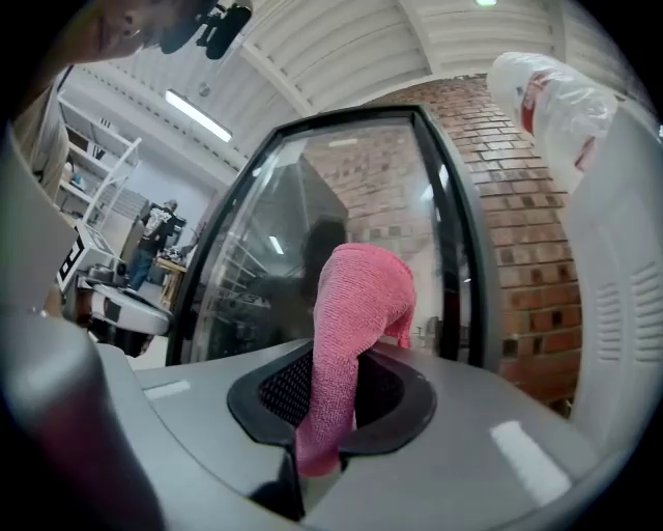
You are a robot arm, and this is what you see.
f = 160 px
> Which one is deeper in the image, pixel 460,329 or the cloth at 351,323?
pixel 460,329
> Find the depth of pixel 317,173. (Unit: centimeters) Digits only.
25.5
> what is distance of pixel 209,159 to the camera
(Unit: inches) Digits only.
85.9
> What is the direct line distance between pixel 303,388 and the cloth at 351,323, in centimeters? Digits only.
5.3
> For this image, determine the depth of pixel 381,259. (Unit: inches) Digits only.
3.9
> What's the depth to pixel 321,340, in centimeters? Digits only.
8.2
